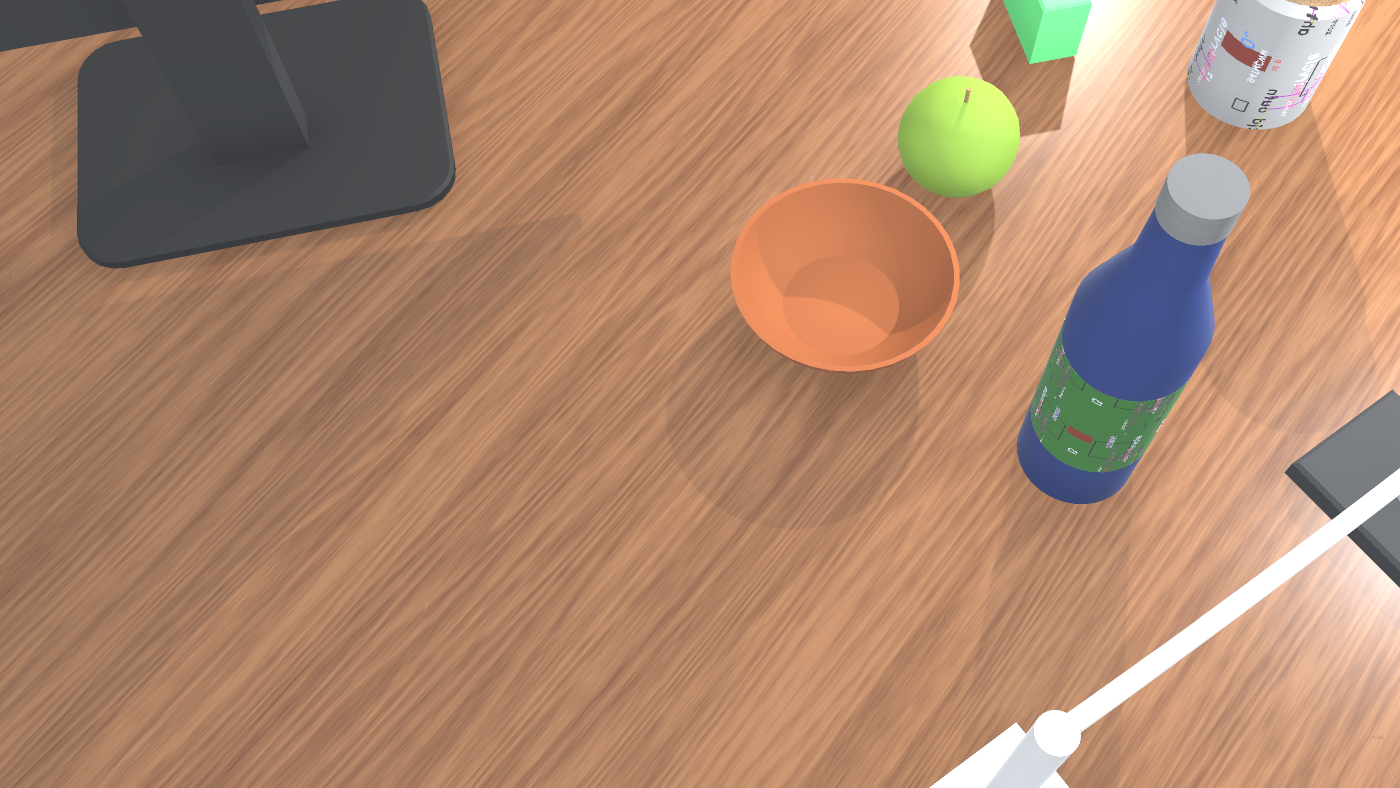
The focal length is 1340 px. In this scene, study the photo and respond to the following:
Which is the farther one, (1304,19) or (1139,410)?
(1304,19)

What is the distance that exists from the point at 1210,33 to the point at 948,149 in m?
0.175

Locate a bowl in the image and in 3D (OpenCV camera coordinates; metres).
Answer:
(845, 275), at (0.081, -0.066, 0.751)

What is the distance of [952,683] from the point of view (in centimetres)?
64.7

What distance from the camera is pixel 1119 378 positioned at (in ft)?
1.880

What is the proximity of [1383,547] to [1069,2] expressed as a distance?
34.9 centimetres

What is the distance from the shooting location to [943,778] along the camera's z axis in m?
0.614

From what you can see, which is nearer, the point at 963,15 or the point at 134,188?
the point at 134,188

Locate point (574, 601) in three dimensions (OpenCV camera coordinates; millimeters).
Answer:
(-63, 104, 673)

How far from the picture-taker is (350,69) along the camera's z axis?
2.707 feet

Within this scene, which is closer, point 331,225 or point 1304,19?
point 1304,19

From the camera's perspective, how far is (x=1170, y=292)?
1.751ft

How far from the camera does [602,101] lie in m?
0.820

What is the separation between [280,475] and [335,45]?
28.8 cm

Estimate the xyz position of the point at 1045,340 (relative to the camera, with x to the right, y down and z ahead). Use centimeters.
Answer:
(18.8, -2.9, 73.3)

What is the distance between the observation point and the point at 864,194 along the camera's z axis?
0.742 metres

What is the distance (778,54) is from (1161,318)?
36.6 centimetres

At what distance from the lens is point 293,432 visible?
0.722 meters
